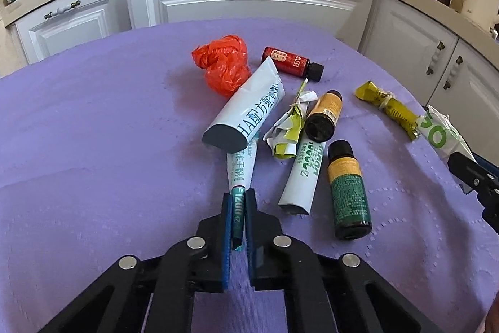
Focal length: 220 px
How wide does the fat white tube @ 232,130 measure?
2.8 centimetres

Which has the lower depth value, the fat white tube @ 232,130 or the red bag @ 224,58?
the fat white tube

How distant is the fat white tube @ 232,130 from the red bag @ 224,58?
8.1 centimetres

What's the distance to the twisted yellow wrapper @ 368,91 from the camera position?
20.5 centimetres

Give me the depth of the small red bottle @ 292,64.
23.1 centimetres

